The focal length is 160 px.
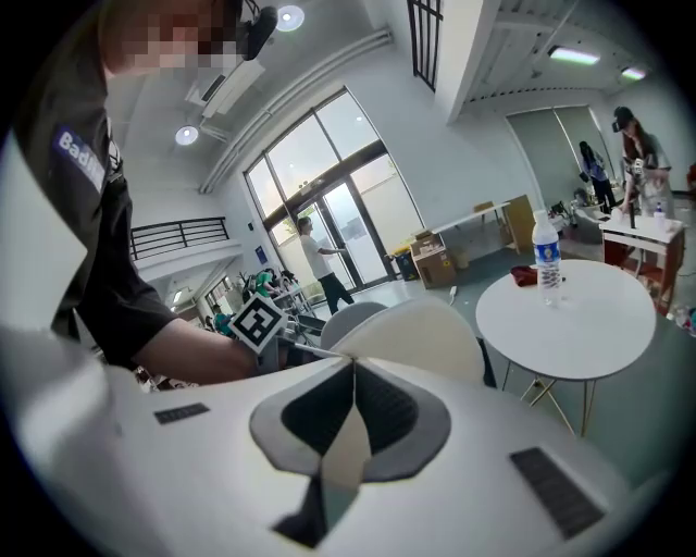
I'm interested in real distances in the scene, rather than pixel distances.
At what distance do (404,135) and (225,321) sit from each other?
18.155 feet

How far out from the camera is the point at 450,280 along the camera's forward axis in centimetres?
208.3

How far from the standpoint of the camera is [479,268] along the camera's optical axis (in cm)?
203.0

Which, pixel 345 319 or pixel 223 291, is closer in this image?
pixel 345 319

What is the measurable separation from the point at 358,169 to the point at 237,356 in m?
3.49

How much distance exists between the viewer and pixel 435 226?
99.25 inches

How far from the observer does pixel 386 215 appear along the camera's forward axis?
298.9 centimetres

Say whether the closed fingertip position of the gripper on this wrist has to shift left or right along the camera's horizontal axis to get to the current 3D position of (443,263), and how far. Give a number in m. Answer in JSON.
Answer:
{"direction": "right", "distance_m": 1.226}

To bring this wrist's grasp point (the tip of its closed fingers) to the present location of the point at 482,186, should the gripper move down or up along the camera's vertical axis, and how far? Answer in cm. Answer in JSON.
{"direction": "up", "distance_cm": 155.4}

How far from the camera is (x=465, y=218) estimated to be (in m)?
2.01

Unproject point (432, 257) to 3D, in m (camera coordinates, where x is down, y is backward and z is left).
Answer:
(-0.282, -2.068, -1.067)

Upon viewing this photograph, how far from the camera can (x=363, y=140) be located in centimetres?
266.6

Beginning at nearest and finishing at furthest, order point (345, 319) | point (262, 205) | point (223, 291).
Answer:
point (345, 319), point (262, 205), point (223, 291)

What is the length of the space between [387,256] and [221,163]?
4.74 meters

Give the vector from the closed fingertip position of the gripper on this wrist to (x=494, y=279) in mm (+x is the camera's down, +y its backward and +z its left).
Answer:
(-45, -1503, -1696)

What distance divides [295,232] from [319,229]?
0.62 metres

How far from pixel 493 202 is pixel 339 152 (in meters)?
2.93

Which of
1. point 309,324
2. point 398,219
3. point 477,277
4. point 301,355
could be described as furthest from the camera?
point 398,219

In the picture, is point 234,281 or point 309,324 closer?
point 309,324

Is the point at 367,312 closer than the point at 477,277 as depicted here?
Yes

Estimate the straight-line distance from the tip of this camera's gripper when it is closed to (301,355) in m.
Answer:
0.14

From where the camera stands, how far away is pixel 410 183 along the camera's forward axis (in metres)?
2.45

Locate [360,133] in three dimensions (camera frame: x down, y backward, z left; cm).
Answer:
(-286.5, -263.2, -15.9)

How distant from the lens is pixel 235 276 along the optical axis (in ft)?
14.04

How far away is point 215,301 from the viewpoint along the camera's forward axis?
4716 mm

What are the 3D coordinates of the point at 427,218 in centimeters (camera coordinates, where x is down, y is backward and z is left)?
(-100.8, -252.7, -126.2)

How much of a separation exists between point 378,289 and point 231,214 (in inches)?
169.84
